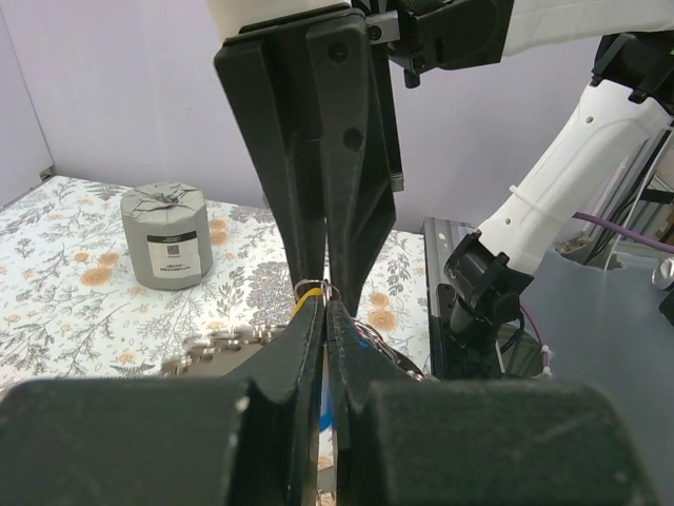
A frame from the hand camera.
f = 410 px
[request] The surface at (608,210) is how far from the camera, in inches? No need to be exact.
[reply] 27 inches.
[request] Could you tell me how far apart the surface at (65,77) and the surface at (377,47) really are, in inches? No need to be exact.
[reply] 30 inches.
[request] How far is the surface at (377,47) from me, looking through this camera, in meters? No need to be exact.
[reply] 0.17 meters.
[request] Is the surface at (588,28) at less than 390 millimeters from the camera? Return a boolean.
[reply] True
